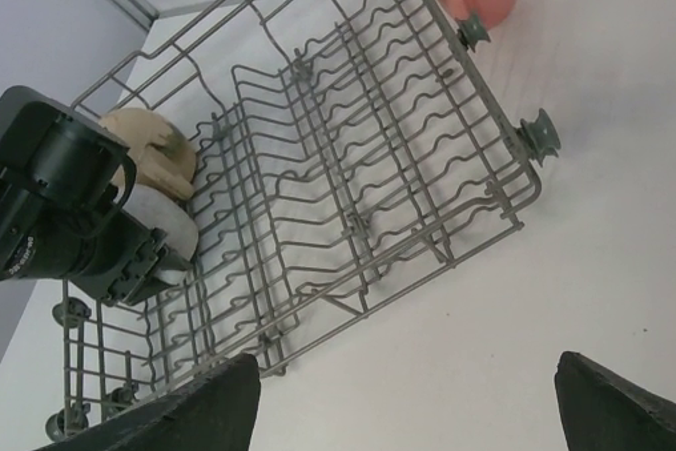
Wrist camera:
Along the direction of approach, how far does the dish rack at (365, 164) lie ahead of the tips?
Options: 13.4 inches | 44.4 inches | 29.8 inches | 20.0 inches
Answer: 13.4 inches
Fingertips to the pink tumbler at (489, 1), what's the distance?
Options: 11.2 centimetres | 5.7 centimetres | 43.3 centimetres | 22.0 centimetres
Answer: 43.3 centimetres
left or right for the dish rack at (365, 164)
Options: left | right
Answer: left
